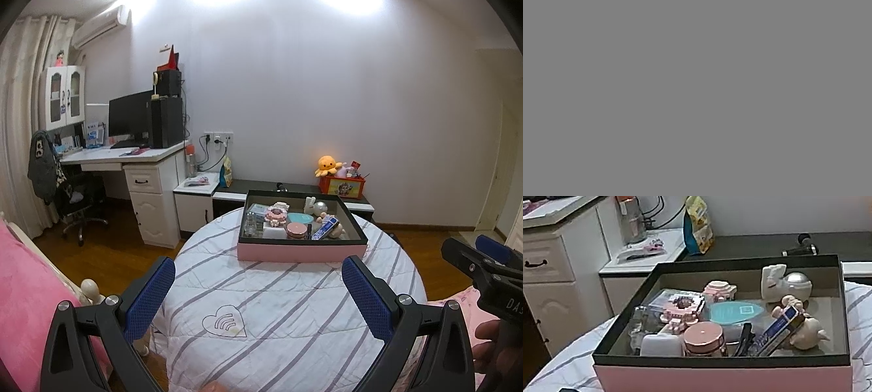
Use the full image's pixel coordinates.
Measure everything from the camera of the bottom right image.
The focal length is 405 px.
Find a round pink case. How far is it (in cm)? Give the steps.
Pixel: (703, 339)
Edge pixels: (682, 338), (724, 338)
Span in the image = 724 - 682 = 42 px
Physical span ≈ 4.6 cm
Distance from the camera = focal length * physical span / span in the image = 405 * 4.6 / 42 = 44.4 cm
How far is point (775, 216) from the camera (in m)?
1.625
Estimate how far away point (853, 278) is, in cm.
127.3
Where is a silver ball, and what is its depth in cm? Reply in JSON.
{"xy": [799, 280], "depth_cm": 53.9}
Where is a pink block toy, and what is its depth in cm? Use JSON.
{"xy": [682, 308], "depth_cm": 50.1}
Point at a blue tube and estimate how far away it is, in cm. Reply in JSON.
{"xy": [780, 329], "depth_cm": 44.1}
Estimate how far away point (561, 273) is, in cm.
130.5
